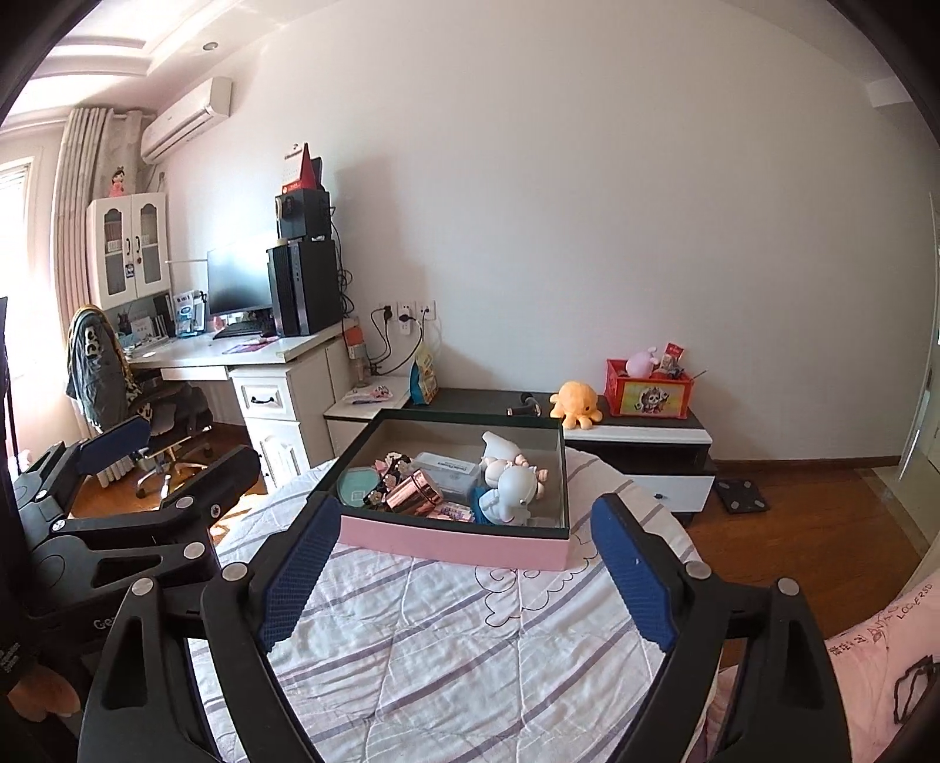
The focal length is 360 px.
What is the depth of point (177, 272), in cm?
170.8
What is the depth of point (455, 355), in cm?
157.6
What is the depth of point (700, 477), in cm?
113.0
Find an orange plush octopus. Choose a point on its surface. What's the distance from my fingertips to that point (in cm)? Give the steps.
Where the fingertips would meet: pixel (466, 501), depth ≈ 12.9 cm
Orange plush octopus: pixel (576, 401), depth ≈ 124.0 cm
Forward = object depth − fingertip depth = 124.0 − 12.9 = 111.1 cm
Right of the fingertips ≈ 39.7 cm
Down from the fingertips ≈ -4.0 cm
Distance = √(forward² + right² + down²) = √(111.1² + 39.7² + (-4.0)²) = 118.0 cm
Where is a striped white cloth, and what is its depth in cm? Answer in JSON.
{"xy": [406, 658], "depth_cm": 24.8}
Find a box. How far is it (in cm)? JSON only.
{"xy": [536, 544], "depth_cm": 32.3}
